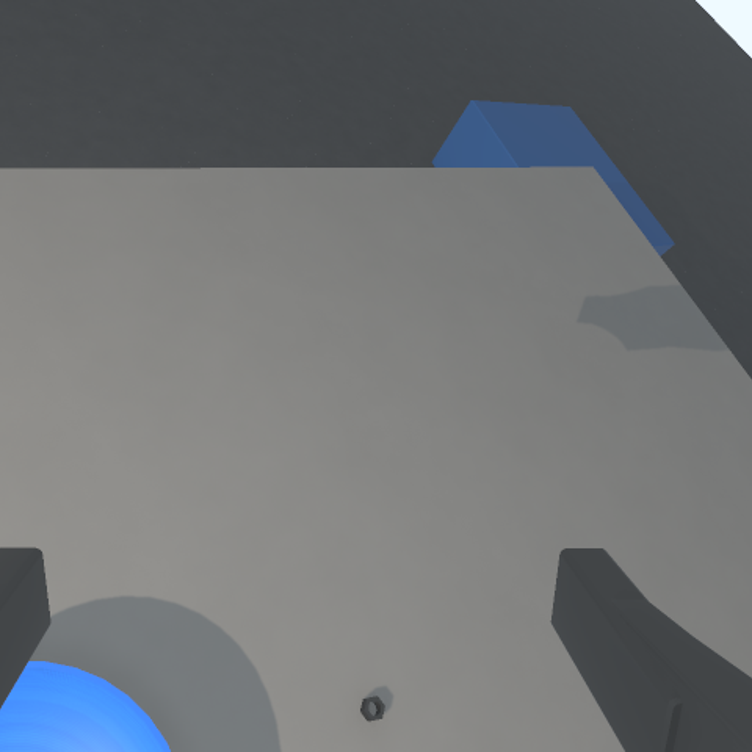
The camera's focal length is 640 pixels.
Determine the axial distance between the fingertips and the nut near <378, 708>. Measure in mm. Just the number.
221

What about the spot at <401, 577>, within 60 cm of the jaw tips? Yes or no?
Yes

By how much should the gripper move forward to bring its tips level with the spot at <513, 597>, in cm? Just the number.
30.6

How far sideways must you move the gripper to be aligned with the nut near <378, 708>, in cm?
4.6 right

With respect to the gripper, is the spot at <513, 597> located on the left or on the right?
right

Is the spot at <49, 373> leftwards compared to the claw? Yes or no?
Yes

